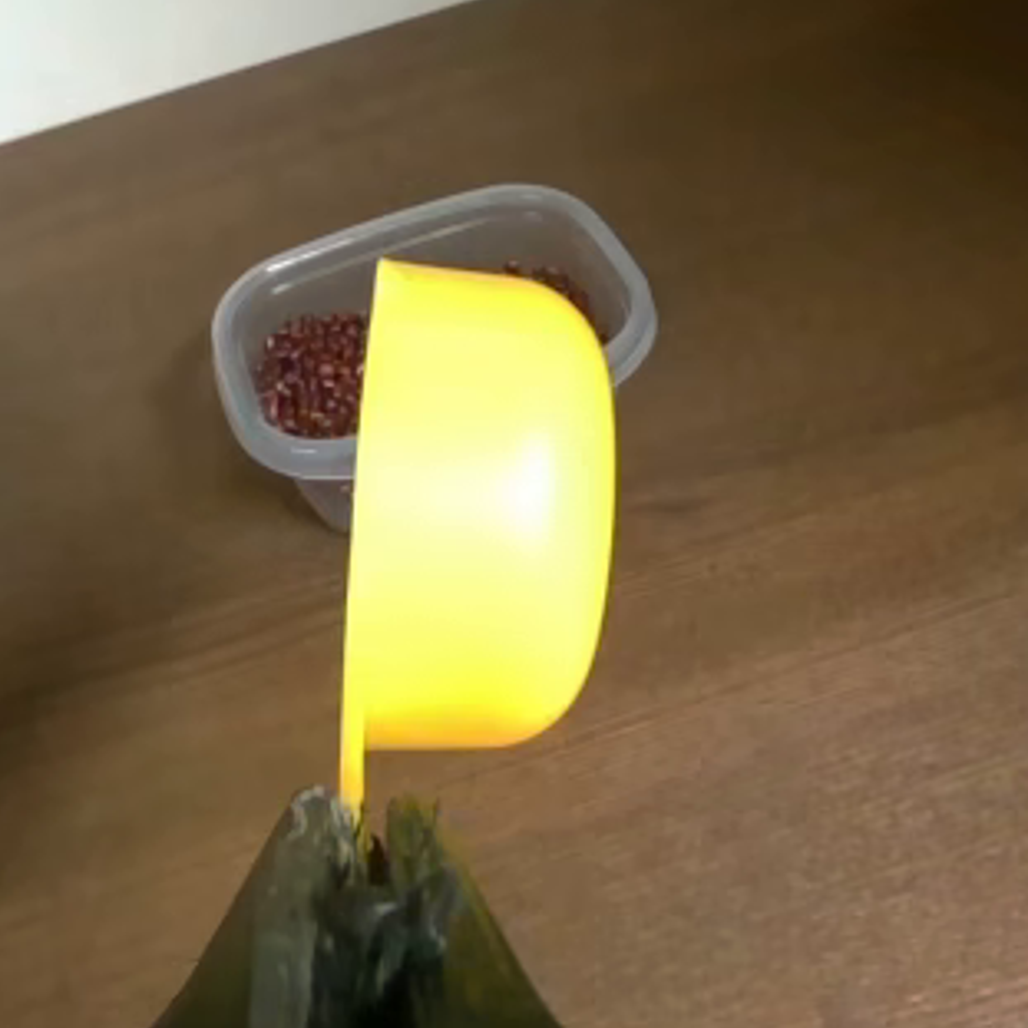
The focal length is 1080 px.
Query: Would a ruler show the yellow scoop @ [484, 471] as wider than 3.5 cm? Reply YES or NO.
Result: NO.
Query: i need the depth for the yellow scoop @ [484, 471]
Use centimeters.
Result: About 9.4 cm from the camera.
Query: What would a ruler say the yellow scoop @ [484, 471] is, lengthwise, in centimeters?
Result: I'd say 4.5 cm.
